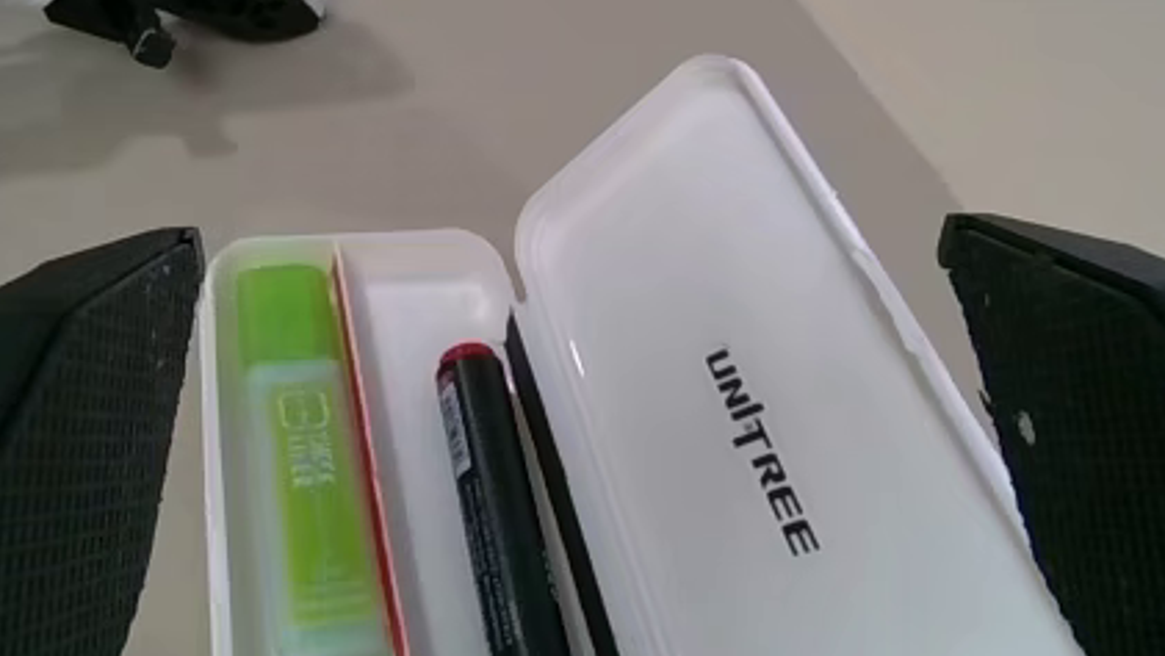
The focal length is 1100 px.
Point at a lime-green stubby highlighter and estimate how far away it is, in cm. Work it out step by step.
Position in the image: (316, 535)
Endpoints: (252, 488), (364, 471)
Apparent size = sqrt((364 - 252)^2 + (488 - 471)^2) = 113 px
Real size ≈ 2.8 cm
Depth = focal length * real size / apparent size = 1100 * 2.8 / 113 = 27.3 cm
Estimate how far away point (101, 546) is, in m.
0.075
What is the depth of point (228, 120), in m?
0.380
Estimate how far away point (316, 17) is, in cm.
41.6
